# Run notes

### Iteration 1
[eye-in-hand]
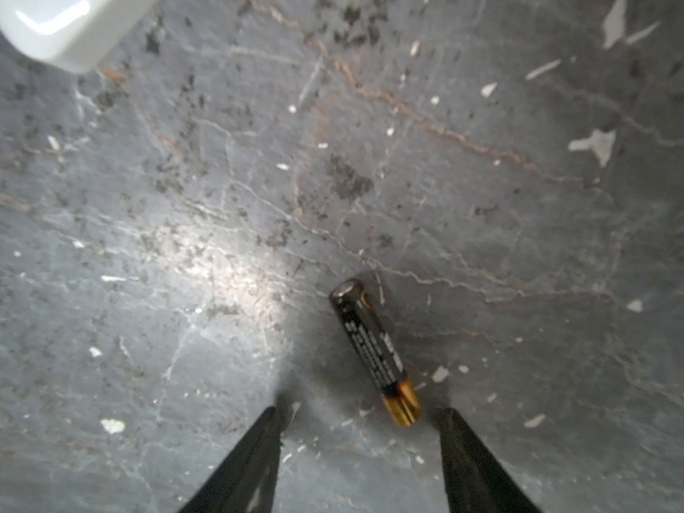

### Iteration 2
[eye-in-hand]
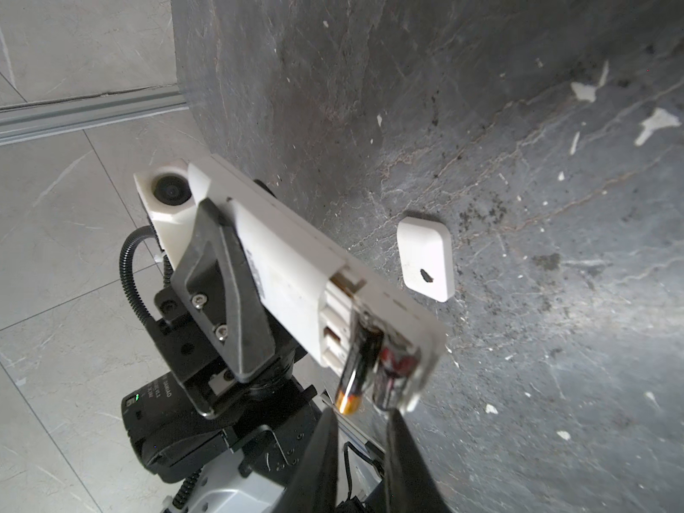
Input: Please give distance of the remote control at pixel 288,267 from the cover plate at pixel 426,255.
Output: ~11.7 centimeters
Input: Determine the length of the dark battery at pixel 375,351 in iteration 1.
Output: ~4.9 centimeters
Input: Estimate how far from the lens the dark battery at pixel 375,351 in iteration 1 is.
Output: ~8.5 centimeters
